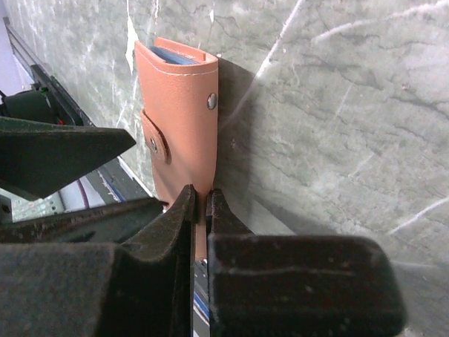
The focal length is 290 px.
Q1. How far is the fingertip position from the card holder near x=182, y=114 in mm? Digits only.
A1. 43

